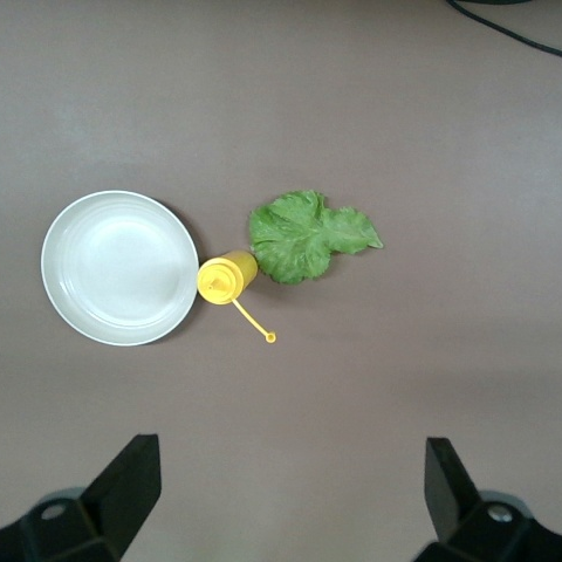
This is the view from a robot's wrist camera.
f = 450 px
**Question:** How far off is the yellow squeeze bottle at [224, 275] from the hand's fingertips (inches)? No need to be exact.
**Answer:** From the fingertips, the distance to the yellow squeeze bottle at [224, 275] comes to 12 inches.

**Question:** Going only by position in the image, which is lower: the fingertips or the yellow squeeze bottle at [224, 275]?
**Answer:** The fingertips are lower in the image.

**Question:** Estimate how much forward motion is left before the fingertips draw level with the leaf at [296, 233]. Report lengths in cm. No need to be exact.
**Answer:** The approach-axis offset between the TCP and the leaf at [296, 233] is 43 centimeters.

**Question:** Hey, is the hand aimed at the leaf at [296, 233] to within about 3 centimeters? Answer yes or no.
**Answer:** No.

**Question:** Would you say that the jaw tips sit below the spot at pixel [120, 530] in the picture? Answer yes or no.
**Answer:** No.

